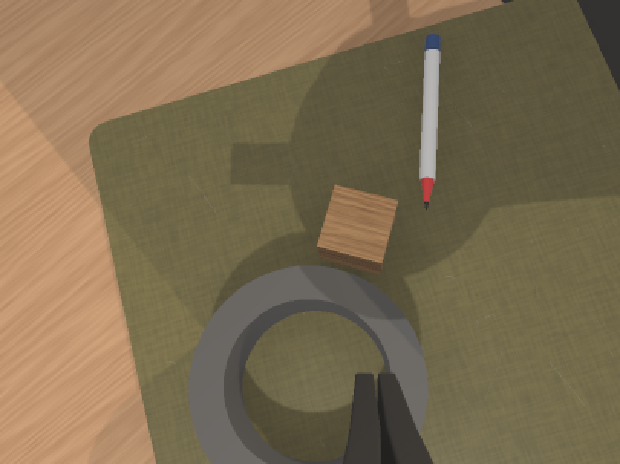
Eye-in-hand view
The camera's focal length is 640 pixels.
How distant is the cube at (357, 228) from the pen at (429, 115)? -> Going straight from the pen at (429, 115) to the cube at (357, 228) covers 8.6 centimeters.
How distant is the spot at (283, 104) from the spot at (450, 238)? -> Going straight from the spot at (450, 238) to the spot at (283, 104) covers 12.4 centimeters.
How distant is the spot at (156, 95) from the spot at (107, 366)? -> Going straight from the spot at (107, 366) to the spot at (156, 95) covers 15.9 centimeters.
How distant is the spot at (397, 265) from the spot at (294, 163)? -> Going straight from the spot at (294, 163) to the spot at (397, 265) covers 8.3 centimeters.
What's the depth of the pen at (429, 115) in this frame? -> The depth of the pen at (429, 115) is 35.4 centimeters.
